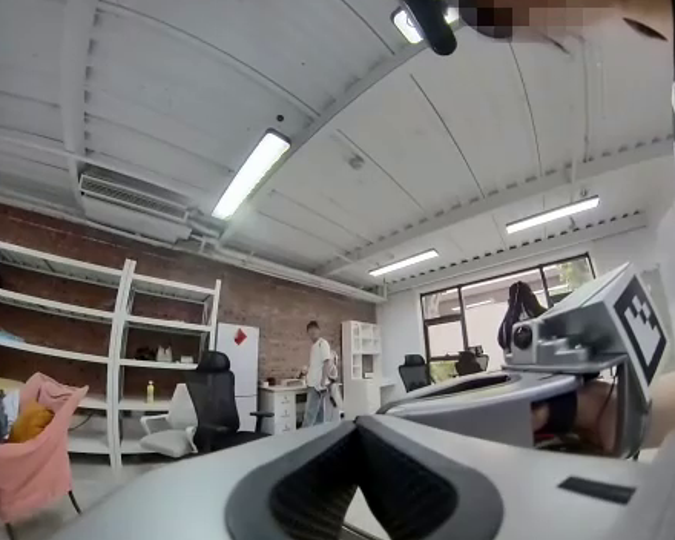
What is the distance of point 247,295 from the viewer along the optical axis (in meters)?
2.97

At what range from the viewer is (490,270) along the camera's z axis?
12.375ft

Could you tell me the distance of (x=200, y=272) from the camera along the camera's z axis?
262.6 cm

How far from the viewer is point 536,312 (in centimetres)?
113.1

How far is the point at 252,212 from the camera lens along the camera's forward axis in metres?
2.56

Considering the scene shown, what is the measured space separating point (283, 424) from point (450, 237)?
3.26 meters

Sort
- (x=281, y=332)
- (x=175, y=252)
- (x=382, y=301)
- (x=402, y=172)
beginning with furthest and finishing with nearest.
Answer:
(x=382, y=301) > (x=281, y=332) > (x=175, y=252) > (x=402, y=172)

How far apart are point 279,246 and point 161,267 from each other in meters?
1.55

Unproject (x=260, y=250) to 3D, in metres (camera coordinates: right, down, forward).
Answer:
(-1.146, -0.302, 3.389)

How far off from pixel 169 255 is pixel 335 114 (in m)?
2.33

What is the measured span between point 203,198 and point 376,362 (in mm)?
3986

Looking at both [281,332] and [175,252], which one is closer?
[175,252]

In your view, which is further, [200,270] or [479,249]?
[479,249]

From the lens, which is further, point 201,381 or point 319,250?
point 319,250

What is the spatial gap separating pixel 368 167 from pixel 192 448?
2.68 m

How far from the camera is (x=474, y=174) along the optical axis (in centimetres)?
200.0

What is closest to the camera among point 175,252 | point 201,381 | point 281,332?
point 201,381

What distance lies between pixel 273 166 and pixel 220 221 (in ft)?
3.88

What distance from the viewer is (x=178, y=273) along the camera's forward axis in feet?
8.00

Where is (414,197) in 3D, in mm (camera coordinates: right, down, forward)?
(806, -785, 2377)

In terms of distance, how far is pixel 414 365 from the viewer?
276.8 centimetres

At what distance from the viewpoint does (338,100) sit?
4.700ft

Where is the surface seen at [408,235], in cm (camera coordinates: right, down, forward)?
(89.0, -44.8, 286.4)
